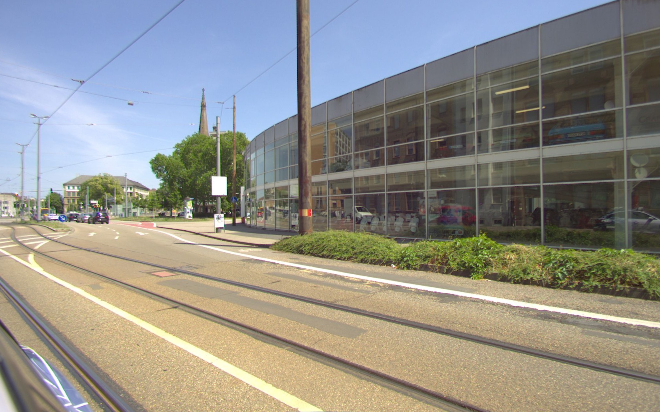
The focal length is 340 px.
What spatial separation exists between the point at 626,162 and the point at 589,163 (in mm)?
870

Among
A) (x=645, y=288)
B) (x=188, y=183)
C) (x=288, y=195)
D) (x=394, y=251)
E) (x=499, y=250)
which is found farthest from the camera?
(x=188, y=183)

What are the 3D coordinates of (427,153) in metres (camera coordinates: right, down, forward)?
(4.12, -2.03, 13.84)

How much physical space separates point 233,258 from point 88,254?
5.74 meters

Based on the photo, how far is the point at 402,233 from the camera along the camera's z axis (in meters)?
15.7

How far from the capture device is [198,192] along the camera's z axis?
75.6 m

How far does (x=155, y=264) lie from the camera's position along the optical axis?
9937 millimetres

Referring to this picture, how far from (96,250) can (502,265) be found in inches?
578

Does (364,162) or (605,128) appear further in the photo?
(364,162)

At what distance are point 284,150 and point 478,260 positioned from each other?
19.1 m

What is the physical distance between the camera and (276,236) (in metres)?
20.1

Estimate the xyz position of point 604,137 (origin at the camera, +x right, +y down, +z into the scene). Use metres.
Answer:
(8.33, -1.96, 10.22)

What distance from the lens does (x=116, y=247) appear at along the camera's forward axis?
15.2 m

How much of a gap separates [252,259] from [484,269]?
662 cm

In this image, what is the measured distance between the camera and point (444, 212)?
1402cm

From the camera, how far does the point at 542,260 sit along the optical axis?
22.9ft

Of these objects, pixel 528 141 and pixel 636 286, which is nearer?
pixel 636 286

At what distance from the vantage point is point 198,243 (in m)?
17.6

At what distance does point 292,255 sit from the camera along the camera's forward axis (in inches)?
471

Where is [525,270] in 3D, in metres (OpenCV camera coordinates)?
(4.07, 1.29, 6.97)

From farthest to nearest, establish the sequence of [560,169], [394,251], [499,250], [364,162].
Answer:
[364,162]
[560,169]
[394,251]
[499,250]

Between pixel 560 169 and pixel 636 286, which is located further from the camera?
pixel 560 169

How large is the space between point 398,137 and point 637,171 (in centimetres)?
1295
